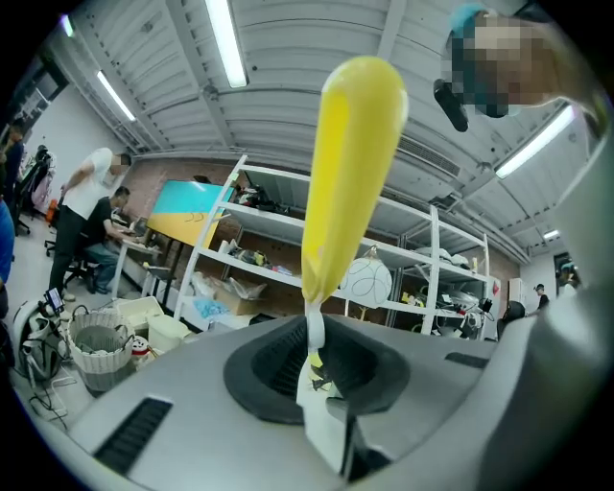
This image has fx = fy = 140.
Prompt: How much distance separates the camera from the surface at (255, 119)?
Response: 5.6 ft

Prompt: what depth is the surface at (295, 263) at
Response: 5.6 ft

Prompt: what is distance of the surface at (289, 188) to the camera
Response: 4.8 ft

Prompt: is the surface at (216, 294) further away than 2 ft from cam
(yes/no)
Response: Yes

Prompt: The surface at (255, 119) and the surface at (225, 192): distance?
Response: 4.9 ft

